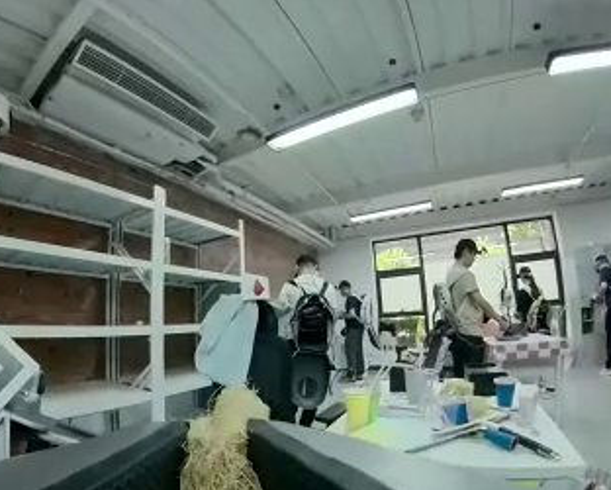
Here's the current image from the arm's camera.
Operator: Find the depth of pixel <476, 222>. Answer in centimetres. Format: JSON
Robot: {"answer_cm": 507}
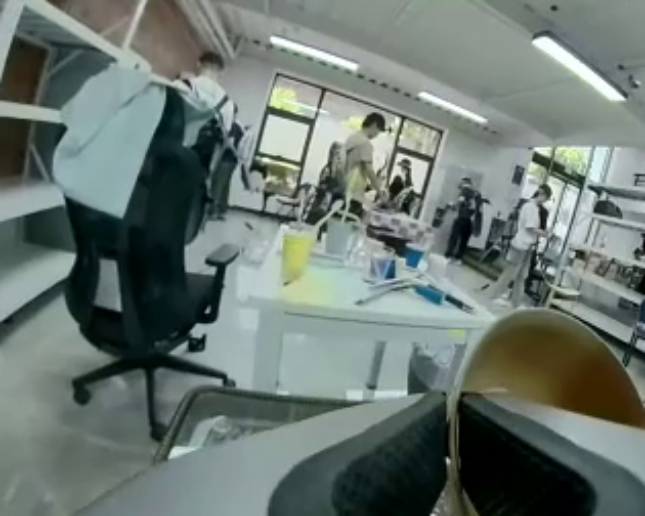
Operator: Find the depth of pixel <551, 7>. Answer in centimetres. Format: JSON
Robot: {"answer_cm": 156}
